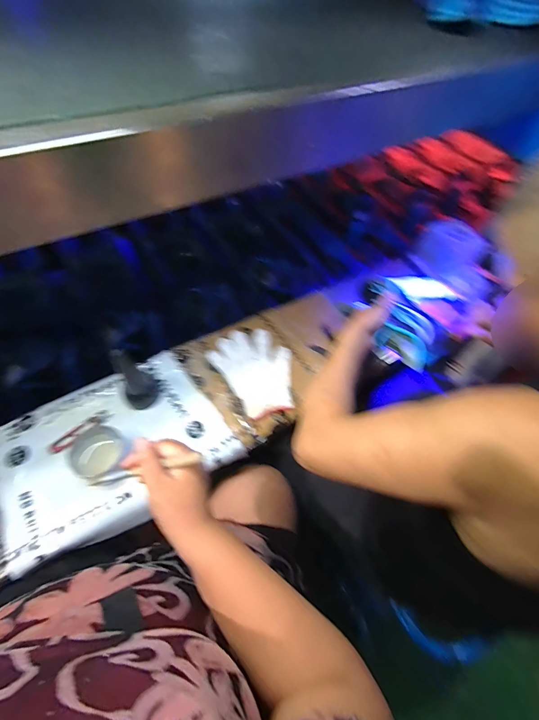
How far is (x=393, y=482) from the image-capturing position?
0.397 m

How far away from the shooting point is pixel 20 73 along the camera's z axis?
890 millimetres

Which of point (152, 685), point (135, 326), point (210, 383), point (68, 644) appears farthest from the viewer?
point (135, 326)

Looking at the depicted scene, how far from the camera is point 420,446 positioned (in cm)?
37.4

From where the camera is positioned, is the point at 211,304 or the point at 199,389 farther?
the point at 211,304

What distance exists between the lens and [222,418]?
61.8 centimetres

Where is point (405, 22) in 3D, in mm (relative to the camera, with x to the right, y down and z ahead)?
(297, -738, 727)

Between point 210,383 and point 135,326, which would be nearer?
point 210,383

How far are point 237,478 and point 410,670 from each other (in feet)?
2.728

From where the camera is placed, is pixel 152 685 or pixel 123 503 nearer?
pixel 152 685

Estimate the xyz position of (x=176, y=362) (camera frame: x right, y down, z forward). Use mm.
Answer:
(-189, 4, 671)

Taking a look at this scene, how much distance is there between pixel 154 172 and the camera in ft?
1.238

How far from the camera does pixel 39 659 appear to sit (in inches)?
9.49

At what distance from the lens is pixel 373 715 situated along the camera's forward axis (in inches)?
10.57

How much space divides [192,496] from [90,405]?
0.360 metres

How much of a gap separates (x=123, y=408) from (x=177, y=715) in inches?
18.91

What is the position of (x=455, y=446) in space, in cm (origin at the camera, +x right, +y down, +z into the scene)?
(19.6, 9.1, 34.9)

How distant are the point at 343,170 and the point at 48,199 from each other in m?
1.116

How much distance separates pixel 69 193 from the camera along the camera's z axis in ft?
1.119

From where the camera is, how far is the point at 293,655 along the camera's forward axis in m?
0.299

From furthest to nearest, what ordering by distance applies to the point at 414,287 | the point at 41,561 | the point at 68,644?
the point at 414,287 → the point at 41,561 → the point at 68,644

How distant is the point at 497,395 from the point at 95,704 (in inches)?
16.09

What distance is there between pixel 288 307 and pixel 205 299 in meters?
0.199
